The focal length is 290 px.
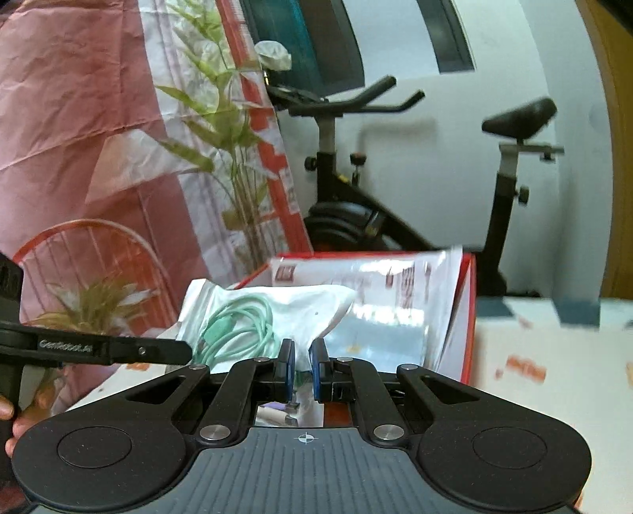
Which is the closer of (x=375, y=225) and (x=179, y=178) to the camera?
(x=179, y=178)

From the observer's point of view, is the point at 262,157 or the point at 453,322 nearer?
the point at 453,322

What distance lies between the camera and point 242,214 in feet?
2.555

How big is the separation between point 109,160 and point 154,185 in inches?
4.78

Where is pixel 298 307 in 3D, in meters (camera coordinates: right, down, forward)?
(-0.002, 0.018, 0.180)

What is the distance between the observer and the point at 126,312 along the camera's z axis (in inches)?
20.96

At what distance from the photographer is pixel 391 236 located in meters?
0.956

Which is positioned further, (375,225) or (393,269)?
(375,225)

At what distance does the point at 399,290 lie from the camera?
1.173 feet

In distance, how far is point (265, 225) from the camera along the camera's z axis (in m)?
0.850

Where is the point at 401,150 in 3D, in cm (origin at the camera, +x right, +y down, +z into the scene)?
(39.2, -50.4, 105.1)

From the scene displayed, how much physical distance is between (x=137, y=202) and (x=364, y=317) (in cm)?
49.8

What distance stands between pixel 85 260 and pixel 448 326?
60.4 centimetres

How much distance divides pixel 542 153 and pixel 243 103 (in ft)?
2.835

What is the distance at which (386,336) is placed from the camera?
0.343 metres

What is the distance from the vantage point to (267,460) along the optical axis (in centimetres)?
4.9

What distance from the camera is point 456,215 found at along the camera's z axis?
103.2 centimetres

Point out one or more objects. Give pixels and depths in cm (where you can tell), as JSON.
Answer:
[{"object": "exercise bike", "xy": [328, 178], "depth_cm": 97.4}, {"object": "coiled mint-green cable", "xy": [245, 324]}, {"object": "red strawberry box", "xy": [469, 316], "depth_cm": 23.9}]
